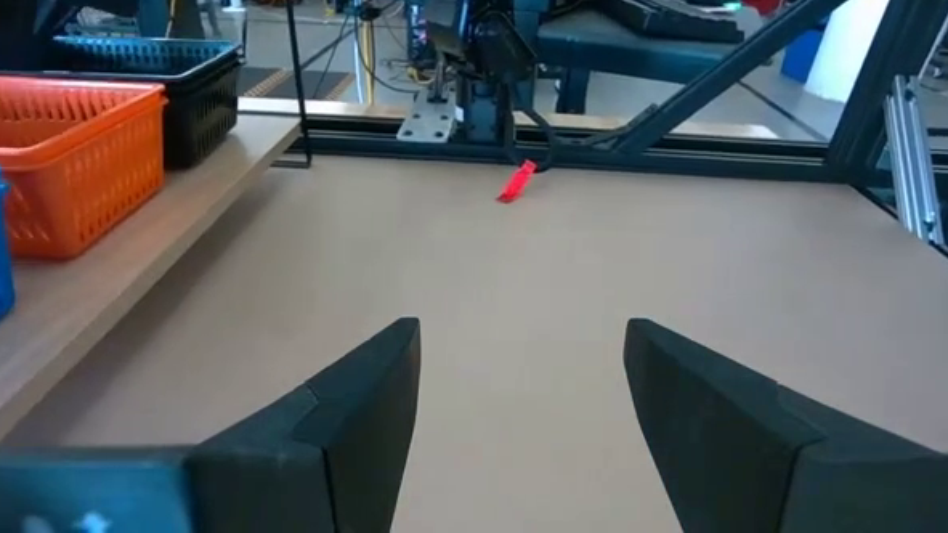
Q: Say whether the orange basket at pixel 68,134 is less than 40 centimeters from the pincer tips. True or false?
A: True.
